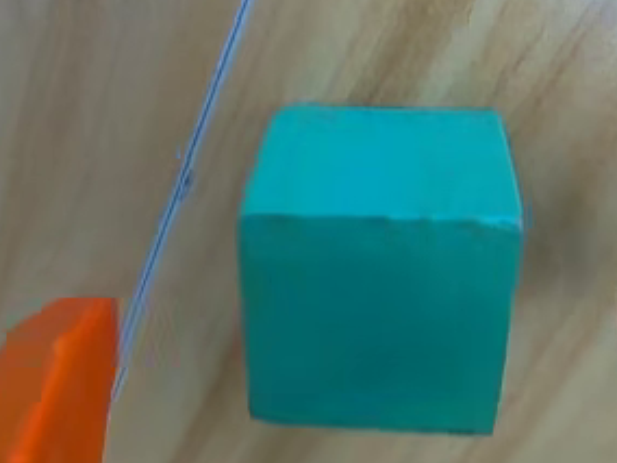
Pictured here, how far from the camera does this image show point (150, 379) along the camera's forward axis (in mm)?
191

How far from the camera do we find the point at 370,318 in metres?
0.127

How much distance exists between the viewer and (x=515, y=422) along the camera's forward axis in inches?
7.36

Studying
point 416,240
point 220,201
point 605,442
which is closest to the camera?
point 416,240

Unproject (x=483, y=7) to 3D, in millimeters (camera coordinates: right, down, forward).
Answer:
(29, -37, 143)

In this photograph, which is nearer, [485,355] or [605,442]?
[485,355]

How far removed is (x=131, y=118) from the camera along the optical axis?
0.159m

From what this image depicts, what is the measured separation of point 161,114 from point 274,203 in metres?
0.045

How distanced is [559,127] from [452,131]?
0.023 meters

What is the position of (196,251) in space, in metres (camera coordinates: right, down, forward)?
(-0.022, 0.004, 0.173)

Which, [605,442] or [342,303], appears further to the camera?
[605,442]

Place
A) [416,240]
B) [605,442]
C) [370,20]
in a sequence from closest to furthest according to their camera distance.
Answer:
[416,240]
[370,20]
[605,442]

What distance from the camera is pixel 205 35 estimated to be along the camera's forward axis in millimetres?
150

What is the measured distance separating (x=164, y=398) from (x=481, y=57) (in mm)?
103

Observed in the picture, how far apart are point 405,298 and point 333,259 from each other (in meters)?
0.012

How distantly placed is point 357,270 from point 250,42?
50 mm

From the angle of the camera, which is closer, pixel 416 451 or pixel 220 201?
pixel 220 201

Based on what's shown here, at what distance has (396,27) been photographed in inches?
5.76

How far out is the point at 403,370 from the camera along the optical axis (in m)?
0.131

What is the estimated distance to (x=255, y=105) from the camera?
0.511ft

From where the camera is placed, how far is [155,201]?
0.551 feet

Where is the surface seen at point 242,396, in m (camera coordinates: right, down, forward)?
(-0.015, 0.037, 0.191)
